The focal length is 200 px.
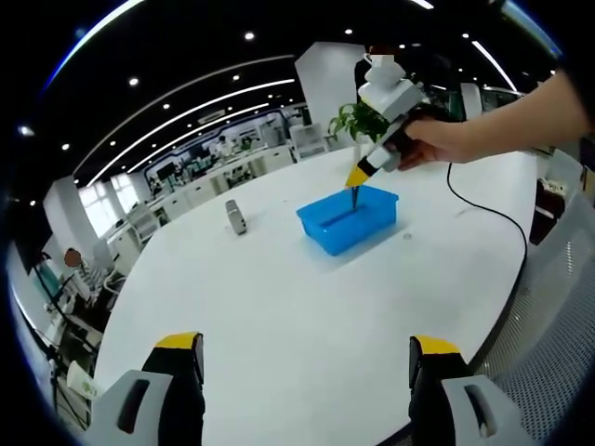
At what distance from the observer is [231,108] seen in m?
4.079

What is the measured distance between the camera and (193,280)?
0.371 meters

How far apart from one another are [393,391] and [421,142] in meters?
0.295

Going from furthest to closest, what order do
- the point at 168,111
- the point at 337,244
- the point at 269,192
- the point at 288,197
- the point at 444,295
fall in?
the point at 168,111, the point at 269,192, the point at 288,197, the point at 337,244, the point at 444,295

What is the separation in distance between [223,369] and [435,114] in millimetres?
414

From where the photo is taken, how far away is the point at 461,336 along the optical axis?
0.479 feet

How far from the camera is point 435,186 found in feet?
1.446

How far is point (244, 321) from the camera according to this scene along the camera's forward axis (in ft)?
0.826

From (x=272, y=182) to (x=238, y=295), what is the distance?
0.660 m

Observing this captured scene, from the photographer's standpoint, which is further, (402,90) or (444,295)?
(444,295)

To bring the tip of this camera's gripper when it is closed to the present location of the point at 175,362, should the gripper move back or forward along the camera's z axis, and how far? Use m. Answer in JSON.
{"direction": "back", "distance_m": 0.057}

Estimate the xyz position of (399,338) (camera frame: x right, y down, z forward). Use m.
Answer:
(0.098, 0.105, 0.177)

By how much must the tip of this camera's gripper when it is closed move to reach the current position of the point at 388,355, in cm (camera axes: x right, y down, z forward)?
(7.9, 6.0, 5.0)

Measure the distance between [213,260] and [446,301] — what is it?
0.454m

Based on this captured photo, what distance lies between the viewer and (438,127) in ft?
0.520

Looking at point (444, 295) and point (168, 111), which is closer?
point (444, 295)

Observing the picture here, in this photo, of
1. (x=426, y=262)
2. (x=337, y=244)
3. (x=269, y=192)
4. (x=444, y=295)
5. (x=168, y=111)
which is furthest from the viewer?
(x=168, y=111)

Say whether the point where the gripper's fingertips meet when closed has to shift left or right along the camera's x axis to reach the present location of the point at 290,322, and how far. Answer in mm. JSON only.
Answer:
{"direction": "left", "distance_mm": 26}

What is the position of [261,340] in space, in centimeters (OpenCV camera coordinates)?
(-5.9, 12.6, 22.1)

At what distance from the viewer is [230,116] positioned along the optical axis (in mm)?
4204

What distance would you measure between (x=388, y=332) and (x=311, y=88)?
3864 mm

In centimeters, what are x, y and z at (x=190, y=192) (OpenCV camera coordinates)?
(-156.9, -64.1, 220.8)

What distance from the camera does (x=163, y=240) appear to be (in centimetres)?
68.8

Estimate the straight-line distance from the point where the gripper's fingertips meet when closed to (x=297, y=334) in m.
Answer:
0.118

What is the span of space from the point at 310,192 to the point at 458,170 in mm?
536

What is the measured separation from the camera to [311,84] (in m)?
2.696
